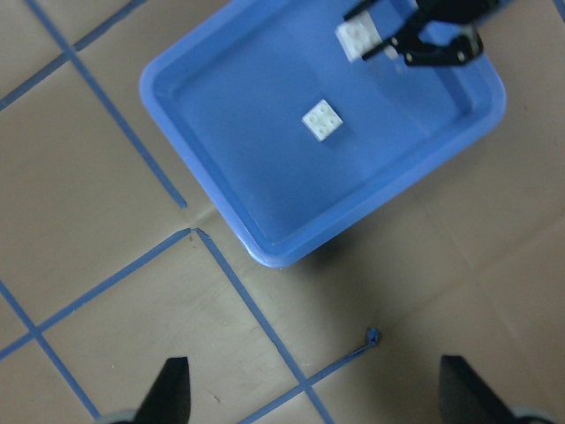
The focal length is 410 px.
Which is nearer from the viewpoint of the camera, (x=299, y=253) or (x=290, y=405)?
(x=299, y=253)

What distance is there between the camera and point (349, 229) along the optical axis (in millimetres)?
489

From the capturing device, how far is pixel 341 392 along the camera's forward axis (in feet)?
1.67

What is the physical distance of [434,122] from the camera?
47.5 cm

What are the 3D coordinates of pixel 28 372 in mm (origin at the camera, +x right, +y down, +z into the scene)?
(-318, 197, 506)

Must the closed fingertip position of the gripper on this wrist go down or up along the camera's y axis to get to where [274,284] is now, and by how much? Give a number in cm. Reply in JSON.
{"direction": "down", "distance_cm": 2.9}

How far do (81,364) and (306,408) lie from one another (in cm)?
28.4

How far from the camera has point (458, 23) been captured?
31.4 cm

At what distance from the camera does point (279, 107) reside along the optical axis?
475mm

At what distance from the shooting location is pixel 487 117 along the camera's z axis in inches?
17.54

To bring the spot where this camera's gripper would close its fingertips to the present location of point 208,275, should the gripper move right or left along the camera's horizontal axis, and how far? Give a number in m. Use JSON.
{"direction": "left", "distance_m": 0.104}

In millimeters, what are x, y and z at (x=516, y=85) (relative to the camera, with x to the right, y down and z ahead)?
(268, -148, 472)

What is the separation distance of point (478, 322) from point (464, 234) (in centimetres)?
11.1

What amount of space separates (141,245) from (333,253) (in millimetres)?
230

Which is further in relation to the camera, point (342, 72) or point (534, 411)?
point (534, 411)

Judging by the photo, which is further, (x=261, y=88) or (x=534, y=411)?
(x=534, y=411)

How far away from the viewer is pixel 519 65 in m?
0.47

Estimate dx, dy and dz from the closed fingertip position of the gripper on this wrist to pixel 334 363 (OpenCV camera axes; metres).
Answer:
(0.048, 0.127, 0.345)

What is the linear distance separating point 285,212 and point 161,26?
0.26 metres

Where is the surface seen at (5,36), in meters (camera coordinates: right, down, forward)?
(-0.321, -0.204, 0.468)

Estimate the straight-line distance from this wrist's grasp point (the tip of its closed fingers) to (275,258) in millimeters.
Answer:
301

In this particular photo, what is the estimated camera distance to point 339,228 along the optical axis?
1.502ft

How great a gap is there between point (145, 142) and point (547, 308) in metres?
0.53

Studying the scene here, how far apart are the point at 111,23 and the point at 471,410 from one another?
1.673 feet

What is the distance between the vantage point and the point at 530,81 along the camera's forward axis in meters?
0.47
